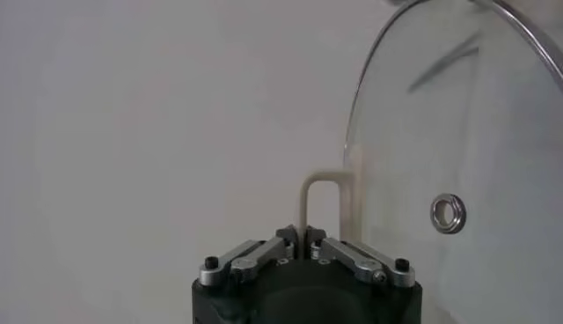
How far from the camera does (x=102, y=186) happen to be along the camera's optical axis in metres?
0.535

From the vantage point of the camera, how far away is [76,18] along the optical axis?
1.611 feet

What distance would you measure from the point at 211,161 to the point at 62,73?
0.985 feet

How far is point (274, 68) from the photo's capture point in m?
0.505

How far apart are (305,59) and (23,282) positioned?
0.681 meters

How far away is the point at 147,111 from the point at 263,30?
0.820ft

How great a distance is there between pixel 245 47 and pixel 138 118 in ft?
0.754

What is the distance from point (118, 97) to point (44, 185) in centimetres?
21.6

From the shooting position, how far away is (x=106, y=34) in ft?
1.624

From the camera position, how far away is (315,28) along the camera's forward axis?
0.497m

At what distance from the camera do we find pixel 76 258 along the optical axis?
21.75 inches

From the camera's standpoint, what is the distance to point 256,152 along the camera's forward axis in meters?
0.525

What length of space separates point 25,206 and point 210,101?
15.80 inches

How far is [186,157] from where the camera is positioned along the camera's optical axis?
0.527 meters

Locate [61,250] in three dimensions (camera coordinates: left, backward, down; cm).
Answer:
(42.3, -55.1, 16.0)

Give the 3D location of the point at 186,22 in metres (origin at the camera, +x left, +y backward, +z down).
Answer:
(0.165, -0.497, -0.248)

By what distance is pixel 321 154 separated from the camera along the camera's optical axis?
523 mm

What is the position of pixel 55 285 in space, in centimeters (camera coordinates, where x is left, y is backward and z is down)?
(43.9, -55.9, 23.1)
